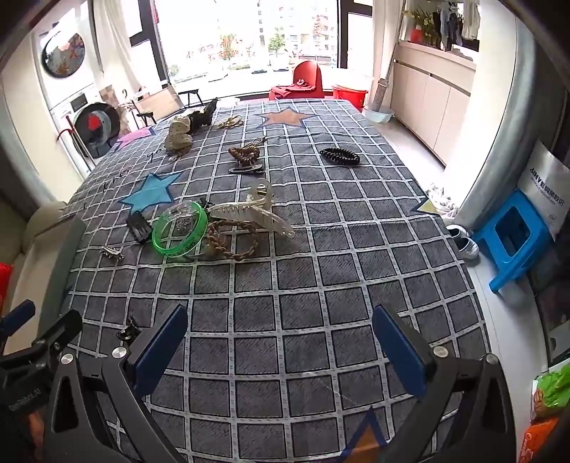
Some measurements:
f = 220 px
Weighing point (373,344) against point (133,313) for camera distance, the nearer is point (373,344).
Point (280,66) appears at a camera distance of 160.6 cm.
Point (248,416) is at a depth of 13.5 cm.
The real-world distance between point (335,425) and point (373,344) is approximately 7.9 cm.
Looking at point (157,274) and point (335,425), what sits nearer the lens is point (335,425).
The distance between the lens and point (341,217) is 25.3 cm.
